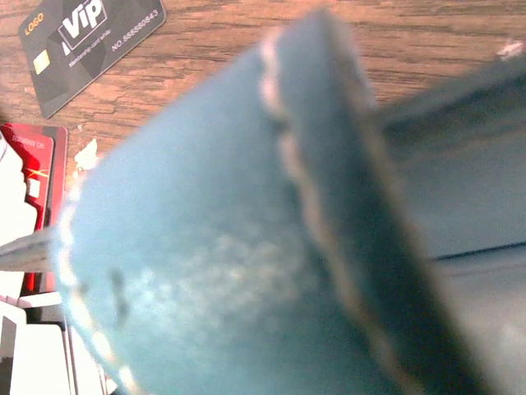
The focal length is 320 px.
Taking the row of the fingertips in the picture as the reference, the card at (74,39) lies above it.
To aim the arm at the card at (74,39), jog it 4 inches left and 3 inches up.
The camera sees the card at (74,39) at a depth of 6 inches.
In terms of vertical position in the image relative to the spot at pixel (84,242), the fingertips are further down.
